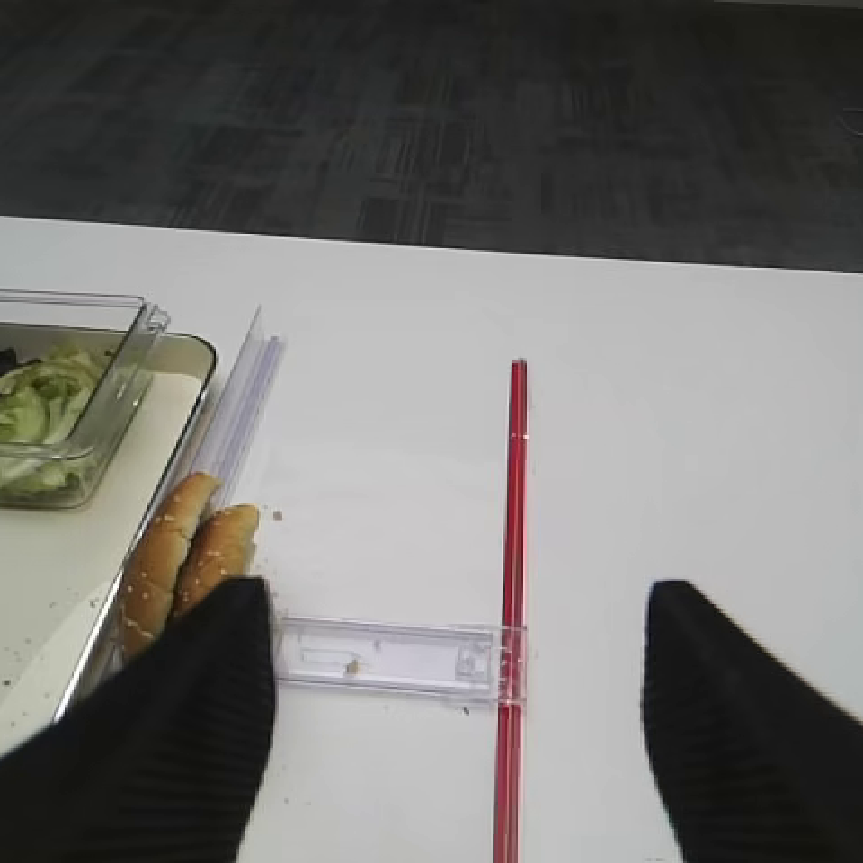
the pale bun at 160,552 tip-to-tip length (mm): 73
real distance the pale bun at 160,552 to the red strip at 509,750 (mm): 169
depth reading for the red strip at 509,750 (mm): 378
